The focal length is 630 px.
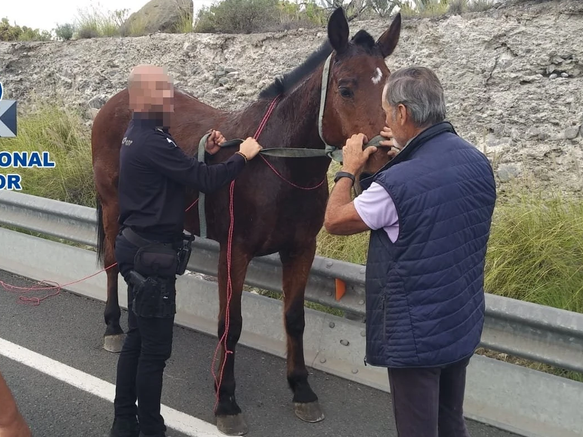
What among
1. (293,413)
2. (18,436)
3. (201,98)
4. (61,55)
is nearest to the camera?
(18,436)

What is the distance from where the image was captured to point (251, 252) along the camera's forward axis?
13.0ft

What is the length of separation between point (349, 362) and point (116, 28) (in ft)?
32.6

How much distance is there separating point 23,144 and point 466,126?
21.1 ft

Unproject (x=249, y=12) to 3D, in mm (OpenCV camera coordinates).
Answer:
(-713, -3486, 10684)

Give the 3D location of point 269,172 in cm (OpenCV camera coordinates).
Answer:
(-14, -28, 388)

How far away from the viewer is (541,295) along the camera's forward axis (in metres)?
4.65

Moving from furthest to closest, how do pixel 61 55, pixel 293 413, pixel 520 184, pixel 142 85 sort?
pixel 61 55 > pixel 520 184 > pixel 293 413 > pixel 142 85

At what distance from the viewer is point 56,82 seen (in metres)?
11.7

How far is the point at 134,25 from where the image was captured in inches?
473

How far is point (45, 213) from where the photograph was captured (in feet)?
19.6

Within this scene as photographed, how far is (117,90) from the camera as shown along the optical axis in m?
10.7

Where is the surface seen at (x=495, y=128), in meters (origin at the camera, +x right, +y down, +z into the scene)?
(2.36, -1.04, 7.46)

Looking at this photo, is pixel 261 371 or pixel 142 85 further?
pixel 261 371

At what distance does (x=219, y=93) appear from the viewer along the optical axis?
9831mm

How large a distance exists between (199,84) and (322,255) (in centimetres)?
533

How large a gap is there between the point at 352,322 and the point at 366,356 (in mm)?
1764

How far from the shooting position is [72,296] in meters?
5.89

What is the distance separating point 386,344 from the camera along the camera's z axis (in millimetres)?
2588

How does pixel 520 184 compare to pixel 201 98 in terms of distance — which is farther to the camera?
pixel 201 98

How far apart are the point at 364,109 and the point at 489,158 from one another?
440cm

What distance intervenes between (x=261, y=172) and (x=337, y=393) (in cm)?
157

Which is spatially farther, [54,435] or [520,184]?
[520,184]
